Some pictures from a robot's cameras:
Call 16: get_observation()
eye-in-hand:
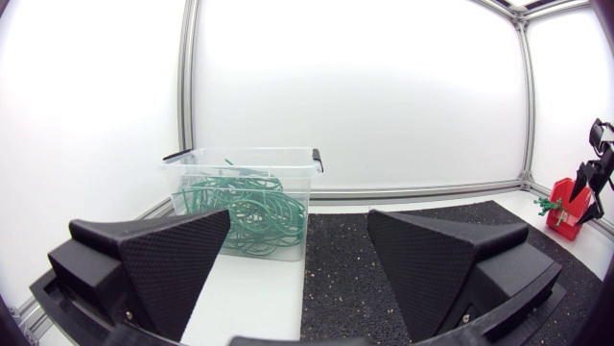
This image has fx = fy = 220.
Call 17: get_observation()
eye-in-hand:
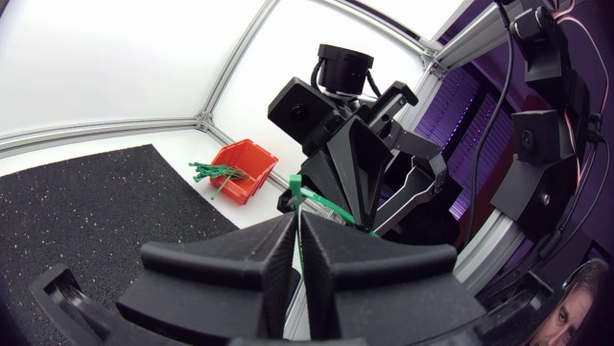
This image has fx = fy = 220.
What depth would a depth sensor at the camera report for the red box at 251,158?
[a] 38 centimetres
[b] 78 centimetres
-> [b] 78 centimetres
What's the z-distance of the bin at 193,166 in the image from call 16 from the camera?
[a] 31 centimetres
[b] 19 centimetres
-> [a] 31 centimetres
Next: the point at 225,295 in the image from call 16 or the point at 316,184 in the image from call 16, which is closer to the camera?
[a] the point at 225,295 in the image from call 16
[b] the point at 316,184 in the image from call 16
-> [a] the point at 225,295 in the image from call 16
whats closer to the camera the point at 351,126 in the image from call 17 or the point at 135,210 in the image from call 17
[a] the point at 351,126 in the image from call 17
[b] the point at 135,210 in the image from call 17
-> [a] the point at 351,126 in the image from call 17
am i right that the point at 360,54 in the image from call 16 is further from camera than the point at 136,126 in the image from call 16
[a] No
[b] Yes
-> [b] Yes
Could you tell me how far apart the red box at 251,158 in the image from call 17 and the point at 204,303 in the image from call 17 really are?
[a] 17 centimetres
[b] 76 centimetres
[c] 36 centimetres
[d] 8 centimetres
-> [b] 76 centimetres
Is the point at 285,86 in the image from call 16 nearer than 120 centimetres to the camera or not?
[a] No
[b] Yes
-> [b] Yes
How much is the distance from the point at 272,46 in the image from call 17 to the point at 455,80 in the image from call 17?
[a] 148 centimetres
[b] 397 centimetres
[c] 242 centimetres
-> [c] 242 centimetres
